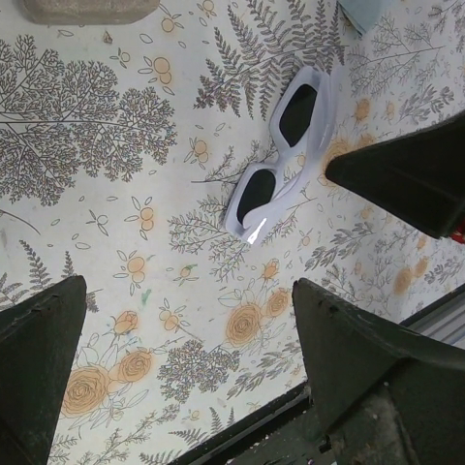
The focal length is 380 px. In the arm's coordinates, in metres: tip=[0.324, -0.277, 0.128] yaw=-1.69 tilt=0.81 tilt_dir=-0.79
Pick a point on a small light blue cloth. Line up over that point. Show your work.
Small light blue cloth: at (359, 18)
Where the gripper would land: (92, 226)
Offset right in the picture ≈ 0.231 m
Offset up in the picture ≈ 0.153 m
Picture right, in the arm's axes = (cos(yaw), sin(yaw)) = (cos(-1.69), sin(-1.69)) = (-0.119, -0.993)
Picture up, in the arm's axes = (-sin(yaw), cos(yaw)) = (0.993, -0.119)
Move = offset right * picture right + offset up * picture up = 0.231 * (-0.119, -0.993) + 0.153 * (0.993, -0.119) = (0.124, -0.248) m
Target = tip + move = (0.324, -0.277) + (0.124, -0.248) = (0.448, -0.525) m
Length of the move = sqrt(0.124^2 + (-0.248)^2) = 0.277 m
Lined up to begin with (within 0.02 m)? 0.277 >= 0.02, so no
